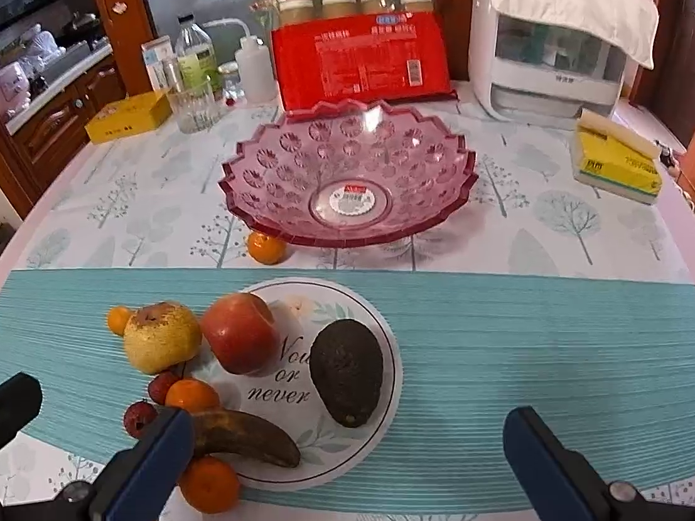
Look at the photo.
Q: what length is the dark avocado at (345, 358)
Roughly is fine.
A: 8 centimeters.
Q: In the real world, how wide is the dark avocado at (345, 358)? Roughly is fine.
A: 5 centimeters.
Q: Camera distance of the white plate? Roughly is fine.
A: 37 centimeters.
